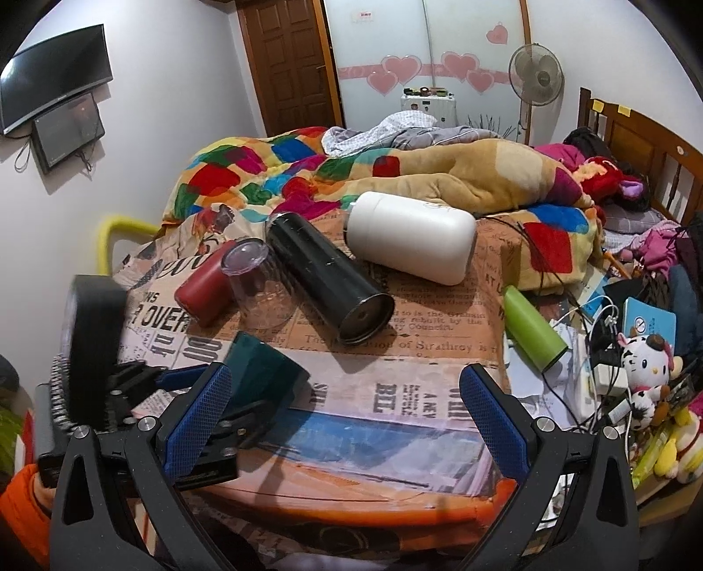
The newspaper-print cloth @ (422, 352) is how far from the camera? (Unit: mm)
247 mm
Estimate how far from the lens the point at (516, 261) is. (Unit: mm)
426 mm
Tell me which of the point at (193, 401) and the point at (257, 461) is more distant from the lens.
the point at (257, 461)
In this image, which is closer: the point at (262, 74) or the point at (347, 434)?
the point at (347, 434)
What's the camera depth reading for the point at (570, 346)? (Unit: mm)
354 mm
